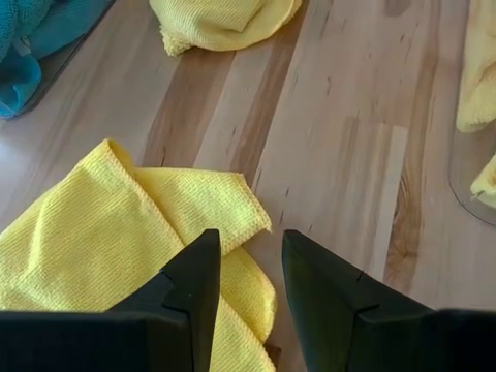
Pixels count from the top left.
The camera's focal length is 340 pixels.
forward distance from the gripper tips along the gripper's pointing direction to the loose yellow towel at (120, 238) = 8 centimetres.
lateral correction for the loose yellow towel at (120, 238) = Left.
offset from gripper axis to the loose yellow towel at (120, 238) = Left 7 centimetres, down 4 centimetres.
